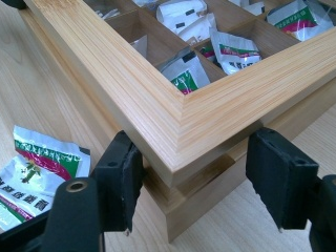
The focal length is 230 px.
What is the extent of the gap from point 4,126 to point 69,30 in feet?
0.510

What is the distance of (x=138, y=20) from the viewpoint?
0.198 m

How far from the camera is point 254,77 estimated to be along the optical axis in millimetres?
95

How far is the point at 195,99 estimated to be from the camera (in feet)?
0.283

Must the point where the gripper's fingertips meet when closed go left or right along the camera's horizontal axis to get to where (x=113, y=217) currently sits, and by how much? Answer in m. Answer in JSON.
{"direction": "left", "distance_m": 0.030}

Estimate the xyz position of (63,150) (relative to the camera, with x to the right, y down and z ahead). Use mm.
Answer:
(-78, 19, 174)

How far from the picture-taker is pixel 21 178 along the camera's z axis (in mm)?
176

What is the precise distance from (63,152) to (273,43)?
7.27 inches

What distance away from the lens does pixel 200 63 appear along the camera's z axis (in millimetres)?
154

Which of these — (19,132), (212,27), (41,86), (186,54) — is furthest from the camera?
(41,86)

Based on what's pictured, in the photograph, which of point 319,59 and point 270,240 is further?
point 270,240

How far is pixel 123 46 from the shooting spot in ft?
0.344

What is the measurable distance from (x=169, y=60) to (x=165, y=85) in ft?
0.217

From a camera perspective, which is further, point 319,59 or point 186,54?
point 186,54

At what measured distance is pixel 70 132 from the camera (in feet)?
0.698

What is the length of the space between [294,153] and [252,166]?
0.067 ft

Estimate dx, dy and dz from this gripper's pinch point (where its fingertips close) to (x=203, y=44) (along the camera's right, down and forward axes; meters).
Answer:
(0.013, -0.065, 0.051)

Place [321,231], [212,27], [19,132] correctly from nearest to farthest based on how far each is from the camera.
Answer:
[321,231]
[19,132]
[212,27]

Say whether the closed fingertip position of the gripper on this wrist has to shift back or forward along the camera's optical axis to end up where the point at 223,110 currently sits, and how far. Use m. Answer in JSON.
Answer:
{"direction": "back", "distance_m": 0.029}

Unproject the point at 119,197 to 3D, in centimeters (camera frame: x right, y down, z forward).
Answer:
(-1.5, 2.2, 7.0)

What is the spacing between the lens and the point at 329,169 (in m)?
0.186

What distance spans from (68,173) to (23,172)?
0.038 m

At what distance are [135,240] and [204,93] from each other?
12.2 cm

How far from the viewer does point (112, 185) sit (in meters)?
0.069

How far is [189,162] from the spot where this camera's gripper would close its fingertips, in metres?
0.042

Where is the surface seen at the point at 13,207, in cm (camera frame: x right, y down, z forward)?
(-10.4, 5.5, 15.6)

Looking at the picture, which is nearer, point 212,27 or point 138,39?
point 138,39
